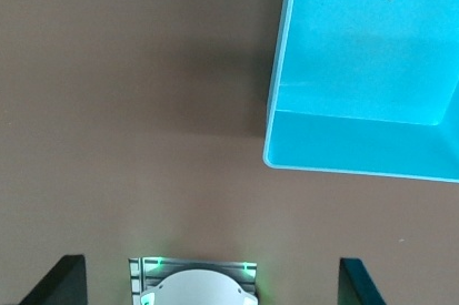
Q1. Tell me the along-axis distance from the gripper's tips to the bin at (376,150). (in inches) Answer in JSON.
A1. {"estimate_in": 12.4}

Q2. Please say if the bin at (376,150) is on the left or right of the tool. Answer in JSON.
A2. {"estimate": "right"}

